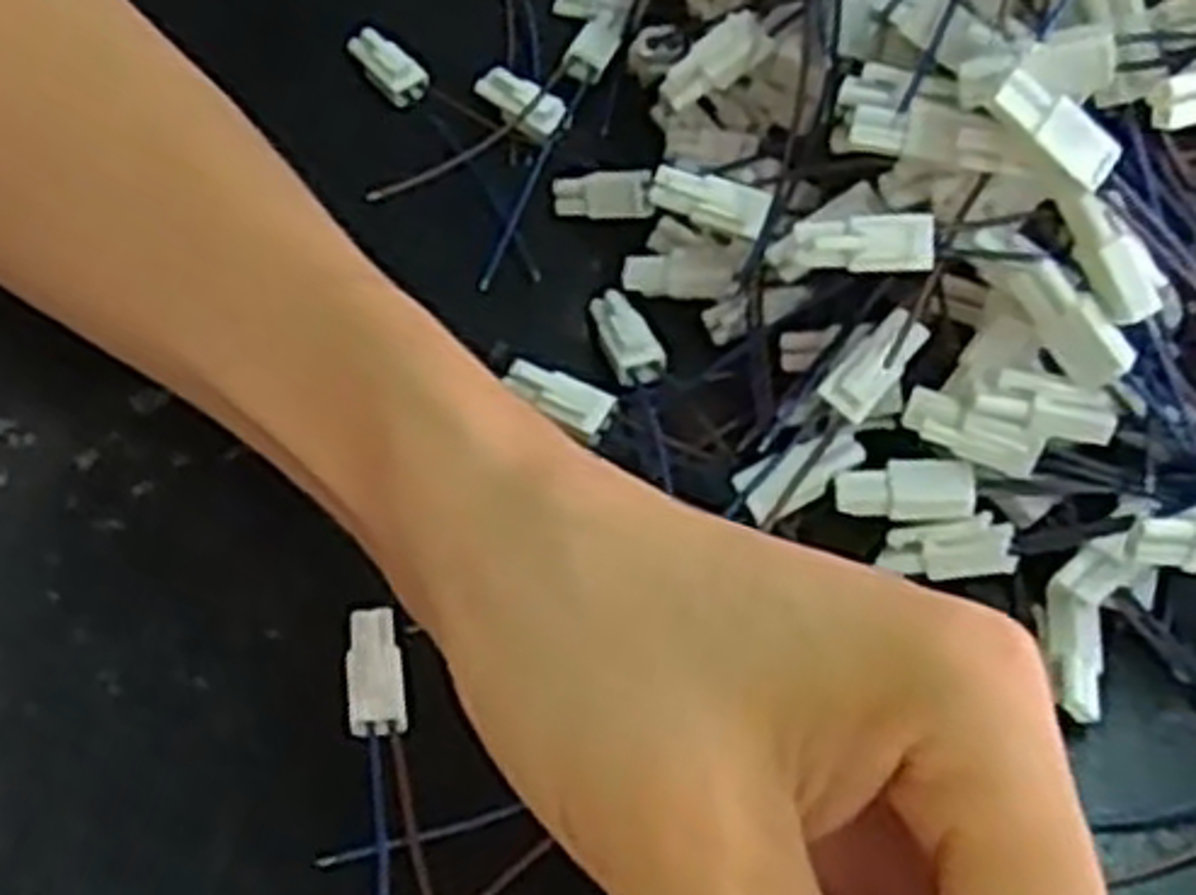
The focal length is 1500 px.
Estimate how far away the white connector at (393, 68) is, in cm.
38.8
